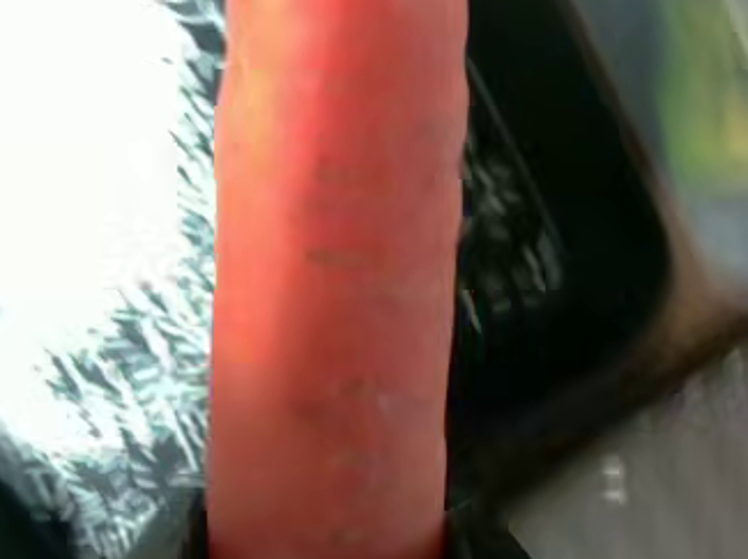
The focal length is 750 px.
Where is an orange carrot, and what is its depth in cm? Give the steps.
Position in the image: (337, 242)
Edge pixels: (217, 258), (454, 265)
Size in pixels = sqrt((454 - 217)^2 + (265 - 258)^2) = 237 px
Physical size ≈ 2.5 cm
Distance = focal length * physical size / size in pixels = 750 * 2.5 / 237 = 7.9 cm
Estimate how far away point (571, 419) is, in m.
0.225
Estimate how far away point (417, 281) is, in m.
0.076
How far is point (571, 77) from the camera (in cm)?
20.5
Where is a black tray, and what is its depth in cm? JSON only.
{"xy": [599, 286], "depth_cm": 21.8}
